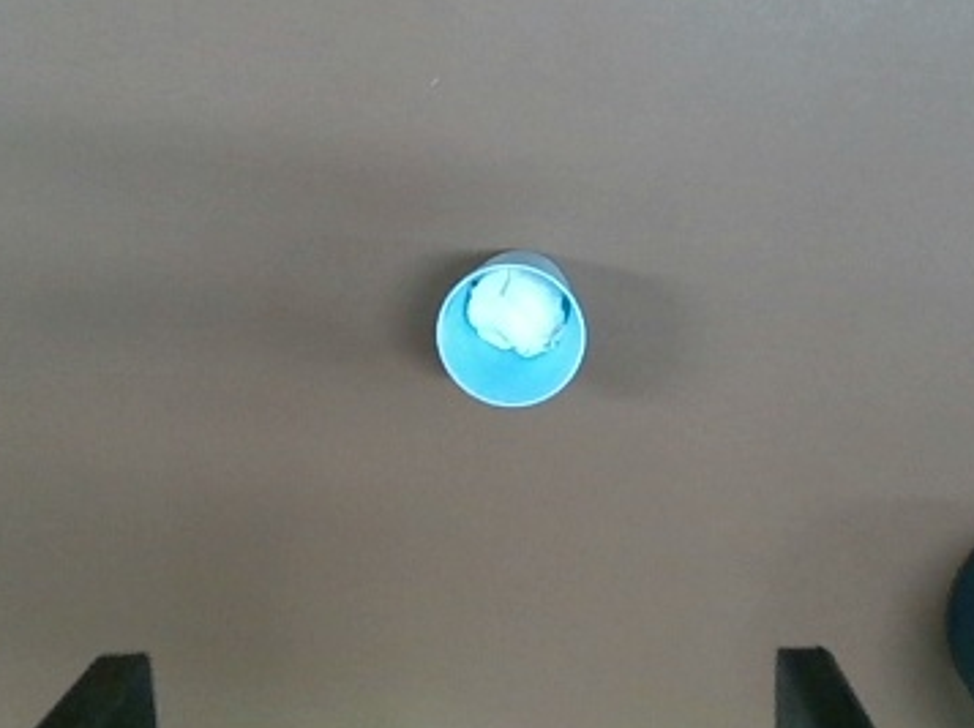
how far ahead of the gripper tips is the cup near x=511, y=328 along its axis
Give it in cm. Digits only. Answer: 43.7
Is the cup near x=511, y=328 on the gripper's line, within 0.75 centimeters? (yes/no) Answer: no
